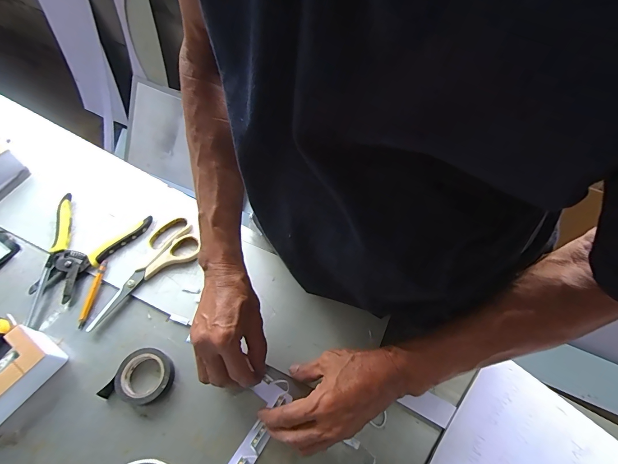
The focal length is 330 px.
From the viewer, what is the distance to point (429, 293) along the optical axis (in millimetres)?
296

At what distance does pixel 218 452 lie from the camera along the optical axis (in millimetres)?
368

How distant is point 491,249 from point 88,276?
498mm

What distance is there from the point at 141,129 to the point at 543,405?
157.5cm

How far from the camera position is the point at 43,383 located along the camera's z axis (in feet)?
1.290

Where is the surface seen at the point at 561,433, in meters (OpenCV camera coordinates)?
(0.293, 0.233, 0.383)

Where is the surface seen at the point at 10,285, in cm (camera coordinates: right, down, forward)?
(-40.8, 7.3, 45.1)

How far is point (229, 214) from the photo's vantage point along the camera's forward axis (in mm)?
373

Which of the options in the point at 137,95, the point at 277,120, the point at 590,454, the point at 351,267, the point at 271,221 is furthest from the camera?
the point at 137,95

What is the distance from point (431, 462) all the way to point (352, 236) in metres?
0.287

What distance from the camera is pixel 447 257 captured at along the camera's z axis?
0.889 ft

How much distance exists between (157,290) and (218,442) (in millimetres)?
207

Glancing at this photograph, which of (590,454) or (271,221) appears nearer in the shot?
(271,221)

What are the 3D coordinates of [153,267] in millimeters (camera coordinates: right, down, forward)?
(-217, 50, 461)

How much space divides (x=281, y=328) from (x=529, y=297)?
0.280 metres

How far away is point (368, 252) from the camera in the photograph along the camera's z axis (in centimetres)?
27.4

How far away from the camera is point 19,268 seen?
1.523ft

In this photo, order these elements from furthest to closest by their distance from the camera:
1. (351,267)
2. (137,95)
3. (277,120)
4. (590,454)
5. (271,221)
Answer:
1. (137,95)
2. (590,454)
3. (271,221)
4. (351,267)
5. (277,120)

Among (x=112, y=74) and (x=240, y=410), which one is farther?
(x=112, y=74)

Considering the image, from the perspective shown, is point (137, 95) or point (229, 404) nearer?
point (229, 404)

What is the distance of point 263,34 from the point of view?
0.217 meters

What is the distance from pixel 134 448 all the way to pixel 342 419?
9.41 inches

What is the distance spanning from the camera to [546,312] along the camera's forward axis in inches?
11.58
